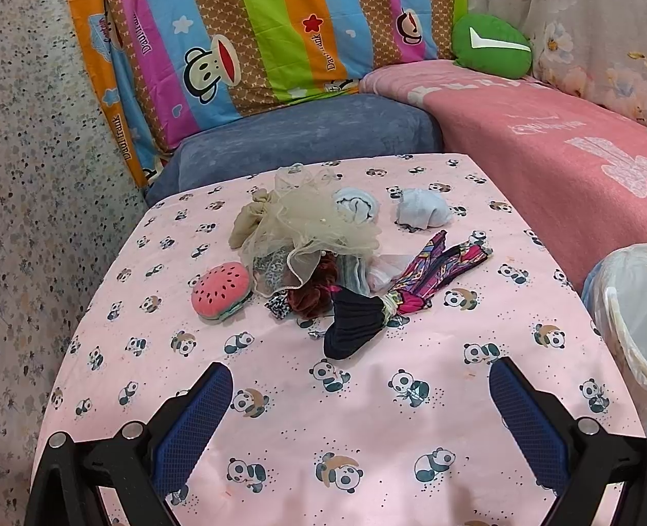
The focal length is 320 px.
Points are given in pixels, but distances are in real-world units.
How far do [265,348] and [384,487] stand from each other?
0.568 feet

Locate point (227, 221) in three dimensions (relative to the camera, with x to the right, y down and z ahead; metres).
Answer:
(-0.157, -0.066, 0.495)

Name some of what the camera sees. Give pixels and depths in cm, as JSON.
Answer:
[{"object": "green cushion", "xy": [491, 46], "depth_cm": 93.0}, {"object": "blue cushion", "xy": [307, 131], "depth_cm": 79.3}, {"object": "dark navy cloth", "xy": [353, 318], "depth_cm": 25.5}, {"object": "striped purple-pink strip", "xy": [435, 270], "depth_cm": 30.7}, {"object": "pink panda-print cloth", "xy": [337, 449], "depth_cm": 21.6}]

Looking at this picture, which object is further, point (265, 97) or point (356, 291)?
point (265, 97)

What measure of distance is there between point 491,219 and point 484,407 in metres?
0.271

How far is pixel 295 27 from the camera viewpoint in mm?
821

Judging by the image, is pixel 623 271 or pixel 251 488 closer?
pixel 251 488

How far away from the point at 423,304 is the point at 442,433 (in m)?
0.129

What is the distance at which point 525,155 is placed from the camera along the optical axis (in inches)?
20.10

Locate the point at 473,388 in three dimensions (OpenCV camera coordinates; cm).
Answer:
(12.5, 10.7, 23.1)

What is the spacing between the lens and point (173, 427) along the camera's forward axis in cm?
7.2

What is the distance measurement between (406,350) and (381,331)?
0.032 metres

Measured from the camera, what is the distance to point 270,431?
237mm

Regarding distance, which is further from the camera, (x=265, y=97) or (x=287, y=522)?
(x=265, y=97)

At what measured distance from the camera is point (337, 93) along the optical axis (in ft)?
3.493

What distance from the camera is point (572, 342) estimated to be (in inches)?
9.10

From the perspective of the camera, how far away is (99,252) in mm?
637

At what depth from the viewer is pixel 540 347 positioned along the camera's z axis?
0.786 ft
